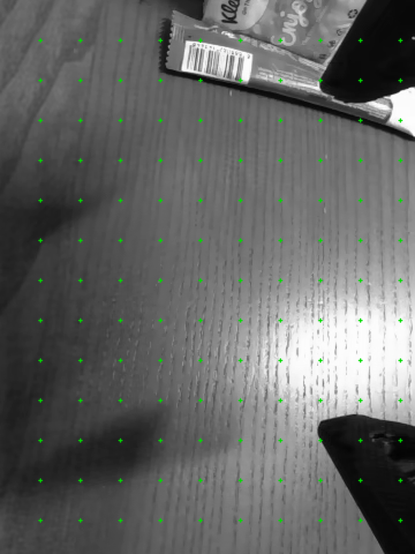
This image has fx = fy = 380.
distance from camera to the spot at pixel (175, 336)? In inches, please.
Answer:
5.8
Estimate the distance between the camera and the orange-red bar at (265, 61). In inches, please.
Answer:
7.1
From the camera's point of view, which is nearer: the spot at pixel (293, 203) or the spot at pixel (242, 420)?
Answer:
spot at pixel (242, 420)
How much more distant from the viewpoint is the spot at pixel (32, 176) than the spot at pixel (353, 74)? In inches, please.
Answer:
2.5
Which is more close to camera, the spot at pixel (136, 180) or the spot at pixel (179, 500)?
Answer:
spot at pixel (179, 500)
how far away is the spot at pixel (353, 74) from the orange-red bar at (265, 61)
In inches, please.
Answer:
4.7
